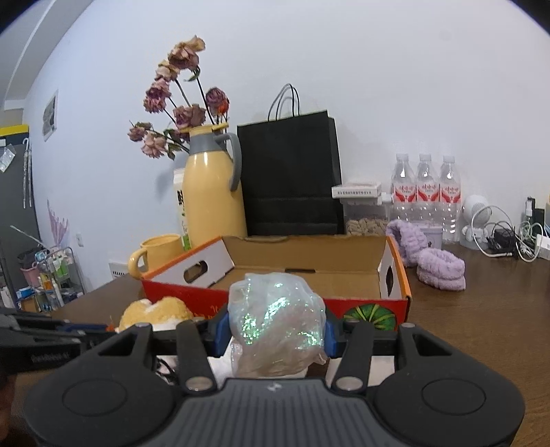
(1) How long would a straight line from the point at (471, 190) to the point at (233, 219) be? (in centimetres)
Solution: 61.6 cm.
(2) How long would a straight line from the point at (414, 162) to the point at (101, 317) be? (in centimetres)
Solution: 76.3 cm.
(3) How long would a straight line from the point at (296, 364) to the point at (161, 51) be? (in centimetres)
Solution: 115.5 cm.
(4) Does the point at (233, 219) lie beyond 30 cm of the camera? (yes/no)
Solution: Yes.
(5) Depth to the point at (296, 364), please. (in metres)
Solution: 0.109 m.
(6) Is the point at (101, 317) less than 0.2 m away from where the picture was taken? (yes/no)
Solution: No.
